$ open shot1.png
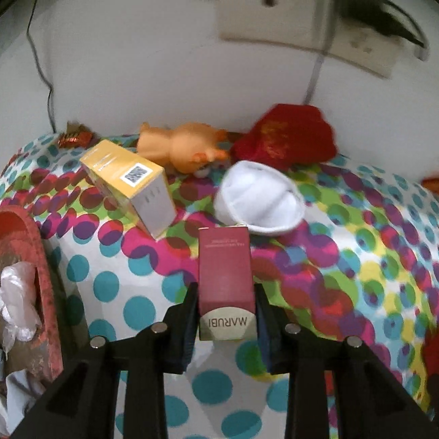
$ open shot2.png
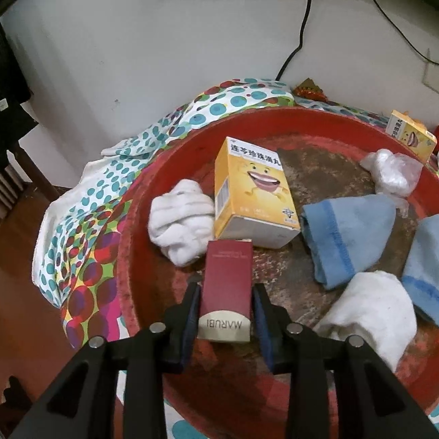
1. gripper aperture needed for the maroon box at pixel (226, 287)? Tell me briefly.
Approximately 2.6 cm.
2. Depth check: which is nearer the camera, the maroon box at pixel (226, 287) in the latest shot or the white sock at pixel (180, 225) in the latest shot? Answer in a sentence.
That's the maroon box.
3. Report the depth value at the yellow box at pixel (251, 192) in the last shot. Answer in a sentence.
It's roughly 13.0 cm from the lens.
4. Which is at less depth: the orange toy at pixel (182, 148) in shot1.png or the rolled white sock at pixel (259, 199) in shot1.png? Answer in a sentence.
Pretty sure it's the rolled white sock.
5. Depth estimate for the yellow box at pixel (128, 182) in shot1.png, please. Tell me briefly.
Estimated at 11.5 cm.
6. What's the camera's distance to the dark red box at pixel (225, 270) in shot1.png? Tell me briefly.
Depth: 10.4 cm.
